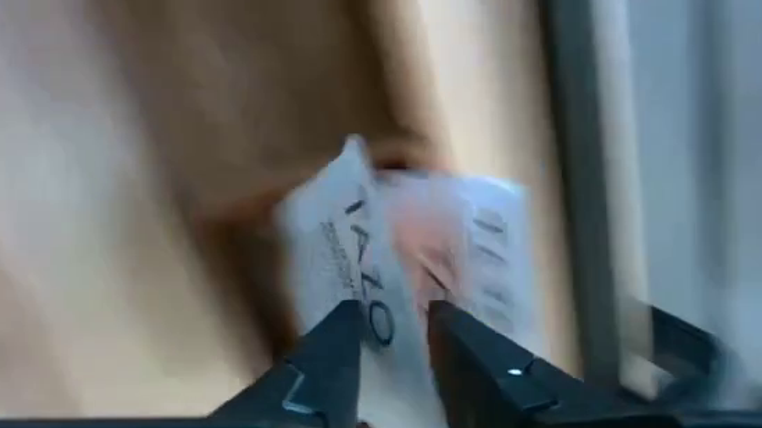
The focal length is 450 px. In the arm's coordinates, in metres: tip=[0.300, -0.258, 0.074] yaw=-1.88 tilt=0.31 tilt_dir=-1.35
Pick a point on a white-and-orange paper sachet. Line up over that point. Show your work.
White-and-orange paper sachet: at (402, 300)
Going straight down, the gripper lands at: (402, 323)
Gap right in the picture ≈ -0.001 m
Gap up in the picture ≈ 0.007 m
Picture right, in the arm's axes = (cos(yaw), sin(yaw)) = (cos(-1.88), sin(-1.88)) = (-0.304, -0.953)
Picture up, in the arm's axes = (-sin(yaw), cos(yaw)) = (0.953, -0.304)
Move = gap right × picture right + gap up × picture up = -0.001 × (-0.304, -0.953) + 0.007 × (0.953, -0.304) = (0.007, -0.001) m
Goal = tip + move = (0.300, -0.258) + (0.007, -0.001) = (0.307, -0.259) m
Length of the move = √(0.007² + (-0.001)²) = 0.007 m
Lined up before the move (within 0.02 m)? 0.007 < 0.02, so yes
